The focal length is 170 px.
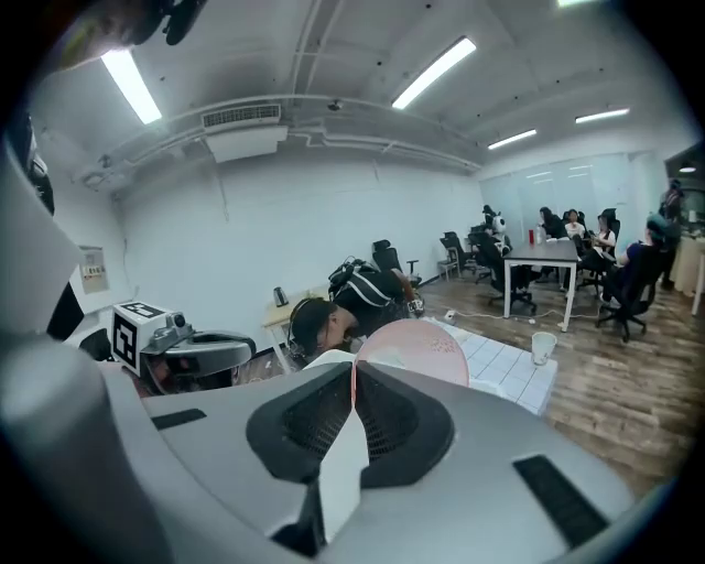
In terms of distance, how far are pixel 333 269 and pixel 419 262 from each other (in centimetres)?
188.7

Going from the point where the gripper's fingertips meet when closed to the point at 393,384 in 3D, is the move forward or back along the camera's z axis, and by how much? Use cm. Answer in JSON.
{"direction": "back", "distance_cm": 4.1}

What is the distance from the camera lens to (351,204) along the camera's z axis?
265.9 centimetres

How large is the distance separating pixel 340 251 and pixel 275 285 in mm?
1126

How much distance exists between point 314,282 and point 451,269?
10.638 feet

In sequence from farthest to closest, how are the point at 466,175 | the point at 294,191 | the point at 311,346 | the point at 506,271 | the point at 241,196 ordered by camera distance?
1. the point at 466,175
2. the point at 294,191
3. the point at 241,196
4. the point at 506,271
5. the point at 311,346

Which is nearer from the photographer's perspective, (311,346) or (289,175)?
(311,346)

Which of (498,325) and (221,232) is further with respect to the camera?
(221,232)

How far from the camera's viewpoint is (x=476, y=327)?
1673 mm

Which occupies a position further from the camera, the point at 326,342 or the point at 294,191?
the point at 294,191

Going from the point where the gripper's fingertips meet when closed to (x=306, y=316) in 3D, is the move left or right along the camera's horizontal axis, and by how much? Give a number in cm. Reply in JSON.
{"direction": "left", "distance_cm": 17.3}

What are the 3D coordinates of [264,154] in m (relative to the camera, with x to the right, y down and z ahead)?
(-1.339, -1.908, 1.985)

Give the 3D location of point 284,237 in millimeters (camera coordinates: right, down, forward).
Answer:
(-994, -630, 2265)

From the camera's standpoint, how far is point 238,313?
6.757 ft

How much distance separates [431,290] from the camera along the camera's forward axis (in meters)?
3.16

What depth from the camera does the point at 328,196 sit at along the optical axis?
248.4cm

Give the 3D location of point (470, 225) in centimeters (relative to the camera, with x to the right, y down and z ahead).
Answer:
(346.0, -164.7, 420.1)

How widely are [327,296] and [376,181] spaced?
7.842ft

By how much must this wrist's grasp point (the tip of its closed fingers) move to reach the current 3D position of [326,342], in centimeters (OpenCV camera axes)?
(-10.1, 19.0, 53.0)

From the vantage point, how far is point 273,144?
1.74m

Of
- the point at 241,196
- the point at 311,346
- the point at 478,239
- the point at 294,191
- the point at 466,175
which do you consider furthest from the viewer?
the point at 466,175

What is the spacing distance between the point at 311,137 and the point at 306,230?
133.8 cm

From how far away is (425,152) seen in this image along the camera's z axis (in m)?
2.76

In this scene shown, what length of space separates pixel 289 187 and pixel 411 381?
2.77 meters

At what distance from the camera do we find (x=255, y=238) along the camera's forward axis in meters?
2.09

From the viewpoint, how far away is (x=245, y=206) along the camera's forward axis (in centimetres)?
198.3

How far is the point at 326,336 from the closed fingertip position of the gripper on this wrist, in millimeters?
564
